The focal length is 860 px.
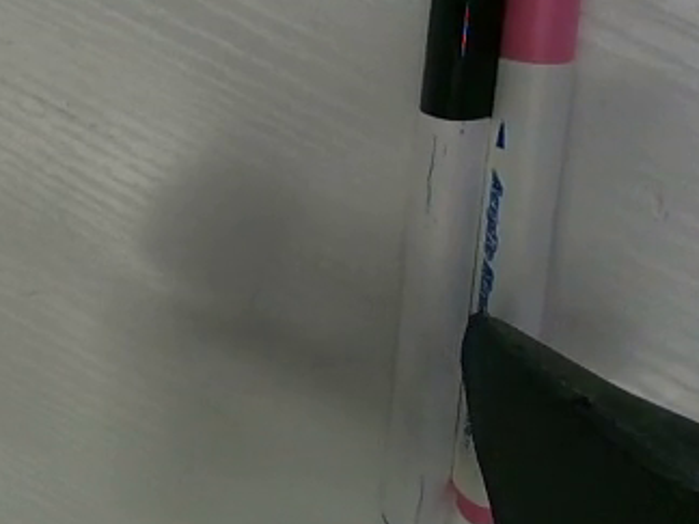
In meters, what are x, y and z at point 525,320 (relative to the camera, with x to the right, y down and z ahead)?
(0.033, 0.011, 0.168)

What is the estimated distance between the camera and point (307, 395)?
185 millimetres

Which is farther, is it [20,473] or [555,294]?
[20,473]

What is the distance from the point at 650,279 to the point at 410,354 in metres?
0.047

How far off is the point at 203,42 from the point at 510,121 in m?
0.061

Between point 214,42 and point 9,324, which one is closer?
point 214,42

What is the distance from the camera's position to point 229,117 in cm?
16.9

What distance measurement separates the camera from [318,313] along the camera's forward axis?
7.02 inches

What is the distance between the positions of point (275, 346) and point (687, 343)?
80mm

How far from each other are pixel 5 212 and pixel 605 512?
143mm

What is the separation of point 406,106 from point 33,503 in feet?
0.448

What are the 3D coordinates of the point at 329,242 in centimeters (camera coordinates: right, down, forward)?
(-0.4, -0.4, 17.3)

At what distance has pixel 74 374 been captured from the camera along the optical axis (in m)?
0.195

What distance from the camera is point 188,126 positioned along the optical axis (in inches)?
6.72

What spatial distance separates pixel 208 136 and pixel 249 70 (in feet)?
0.053

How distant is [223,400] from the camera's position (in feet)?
0.621

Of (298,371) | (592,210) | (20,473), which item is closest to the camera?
(592,210)

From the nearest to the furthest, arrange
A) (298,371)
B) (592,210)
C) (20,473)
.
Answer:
(592,210), (298,371), (20,473)

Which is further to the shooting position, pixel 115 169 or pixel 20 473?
pixel 20 473

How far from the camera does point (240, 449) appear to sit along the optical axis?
192 millimetres

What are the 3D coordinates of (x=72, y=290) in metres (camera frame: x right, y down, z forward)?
(-0.063, 0.006, 0.188)

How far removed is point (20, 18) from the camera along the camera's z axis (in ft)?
0.558

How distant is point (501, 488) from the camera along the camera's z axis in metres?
0.132
